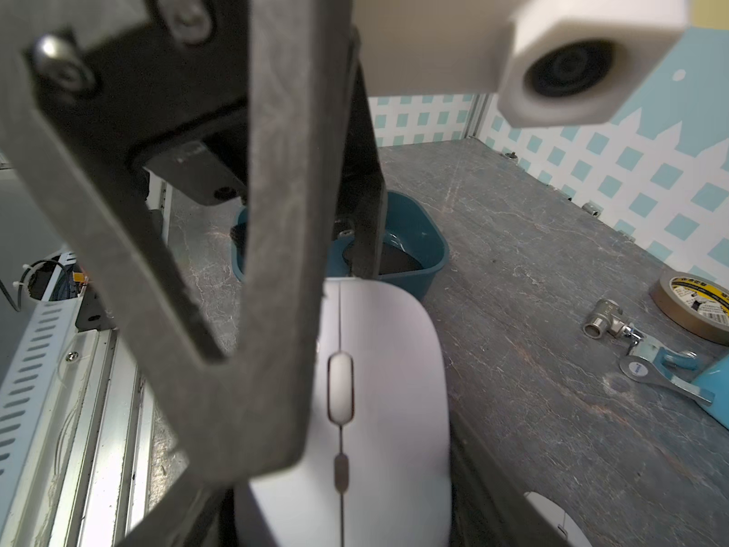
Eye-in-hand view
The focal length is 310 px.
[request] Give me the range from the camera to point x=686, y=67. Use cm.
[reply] 48.6 cm
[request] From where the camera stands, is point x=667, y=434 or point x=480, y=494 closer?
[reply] Point x=480, y=494
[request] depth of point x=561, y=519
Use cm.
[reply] 24.0 cm
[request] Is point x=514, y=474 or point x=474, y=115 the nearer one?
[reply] Point x=514, y=474
